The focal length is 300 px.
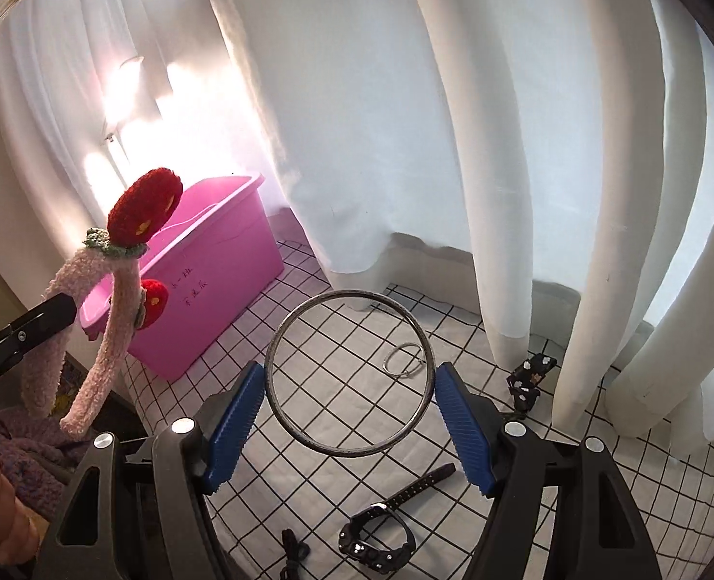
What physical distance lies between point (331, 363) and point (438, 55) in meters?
0.355

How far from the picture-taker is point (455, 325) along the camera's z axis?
377mm

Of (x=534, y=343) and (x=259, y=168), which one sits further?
(x=259, y=168)

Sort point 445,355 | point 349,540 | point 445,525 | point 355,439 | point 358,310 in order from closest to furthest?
point 349,540
point 445,525
point 355,439
point 445,355
point 358,310

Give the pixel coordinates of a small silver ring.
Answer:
(402, 359)

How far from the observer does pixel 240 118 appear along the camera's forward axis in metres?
0.414

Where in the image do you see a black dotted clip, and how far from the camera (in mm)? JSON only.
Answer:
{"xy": [529, 378], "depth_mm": 265}

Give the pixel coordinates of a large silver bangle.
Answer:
(349, 371)

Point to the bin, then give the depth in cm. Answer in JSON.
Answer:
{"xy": [222, 279], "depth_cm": 42.7}

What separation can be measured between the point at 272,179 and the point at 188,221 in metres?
0.215

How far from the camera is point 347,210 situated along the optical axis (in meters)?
0.344

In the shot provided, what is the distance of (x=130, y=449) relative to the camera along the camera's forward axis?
0.196 feet

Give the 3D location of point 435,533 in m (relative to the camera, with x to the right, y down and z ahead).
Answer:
(0.078, 0.232, 0.207)

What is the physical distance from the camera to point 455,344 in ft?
1.174

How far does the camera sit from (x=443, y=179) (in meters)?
0.300

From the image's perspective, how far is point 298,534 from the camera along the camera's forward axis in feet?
0.755

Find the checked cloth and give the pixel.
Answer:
(644, 477)

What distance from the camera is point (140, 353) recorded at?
34.3cm

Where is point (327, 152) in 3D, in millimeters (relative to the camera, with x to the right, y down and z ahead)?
(-31, -146, 293)

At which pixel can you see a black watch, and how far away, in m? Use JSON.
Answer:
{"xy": [383, 536], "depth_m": 0.217}

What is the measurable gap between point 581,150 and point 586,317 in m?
0.137

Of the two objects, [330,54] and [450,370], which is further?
[330,54]

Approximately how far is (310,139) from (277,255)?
10.98 inches
